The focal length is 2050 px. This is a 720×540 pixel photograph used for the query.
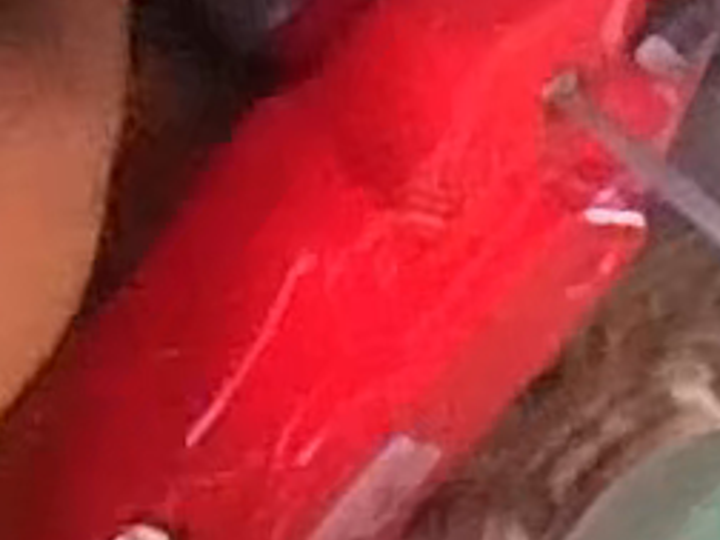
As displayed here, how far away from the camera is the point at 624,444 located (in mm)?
427

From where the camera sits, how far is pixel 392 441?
1.089 ft

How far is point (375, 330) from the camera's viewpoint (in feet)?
1.032

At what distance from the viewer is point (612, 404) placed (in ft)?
1.384

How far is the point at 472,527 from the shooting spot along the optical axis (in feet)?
1.438

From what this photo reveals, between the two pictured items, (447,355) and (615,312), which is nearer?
(447,355)

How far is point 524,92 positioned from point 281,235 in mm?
44

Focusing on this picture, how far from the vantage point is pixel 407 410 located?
0.330 m

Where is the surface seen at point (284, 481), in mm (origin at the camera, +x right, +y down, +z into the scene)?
(-12, 33, 323)

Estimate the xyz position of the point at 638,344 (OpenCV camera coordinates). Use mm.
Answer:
(56, 15, 418)

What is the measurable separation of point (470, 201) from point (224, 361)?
4.5cm

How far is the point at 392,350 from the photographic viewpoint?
31.9 cm

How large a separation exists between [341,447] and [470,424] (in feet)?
0.089

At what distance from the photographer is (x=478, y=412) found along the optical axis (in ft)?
1.125

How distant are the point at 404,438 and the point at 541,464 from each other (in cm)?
9.5

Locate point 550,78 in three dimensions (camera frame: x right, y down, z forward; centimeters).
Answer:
(2.9, -2.9, 31.9)

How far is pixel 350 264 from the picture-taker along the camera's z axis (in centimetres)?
30.5

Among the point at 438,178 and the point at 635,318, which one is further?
the point at 635,318

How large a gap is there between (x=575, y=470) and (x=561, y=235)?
0.107 m

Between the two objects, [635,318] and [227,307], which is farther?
[635,318]
